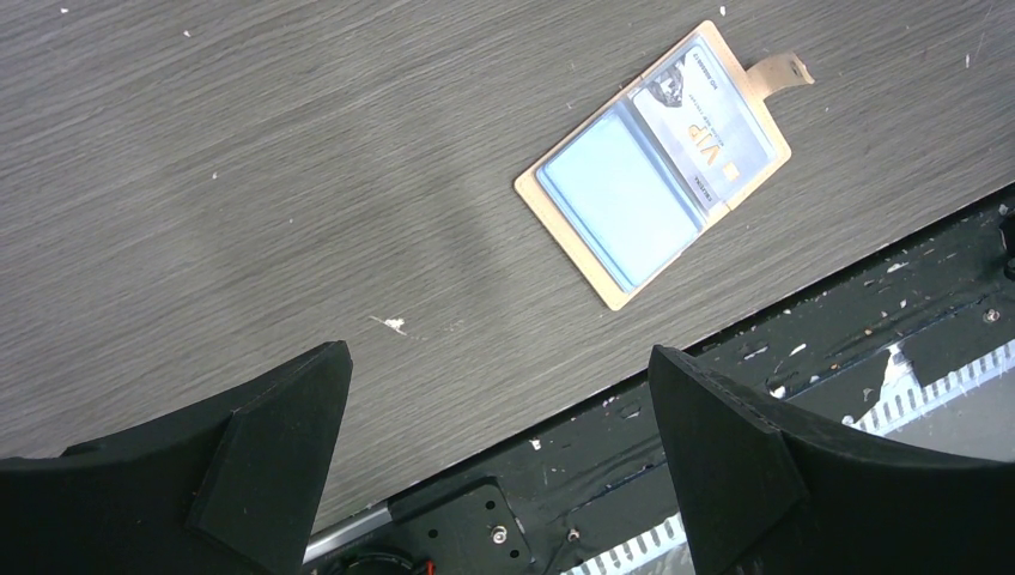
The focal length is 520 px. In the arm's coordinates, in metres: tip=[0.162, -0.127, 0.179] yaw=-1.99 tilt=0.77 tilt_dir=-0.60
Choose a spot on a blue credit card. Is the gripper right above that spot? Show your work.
Blue credit card: at (654, 168)
Spot straight below the gripper: (451, 286)
Gap right in the image ≈ 0.121 m
Gap up in the image ≈ 0.072 m
Image right, in the arm's axes = (cos(yaw), sin(yaw)) = (cos(-1.99), sin(-1.99)) = (-0.407, -0.913)
Image up, in the arm's axes = (-sin(yaw), cos(yaw)) = (0.913, -0.407)
Move = gap right × image right + gap up × image up = 0.121 × (-0.407, -0.913) + 0.072 × (0.913, -0.407) = (0.016, -0.140) m
Goal = tip + move = (0.162, -0.127) + (0.016, -0.140) = (0.178, -0.267) m
Distance to move = √(0.016² + (-0.140)²) = 0.141 m
Lined up (within 0.02 m)? 0.141 ≥ 0.02, so no
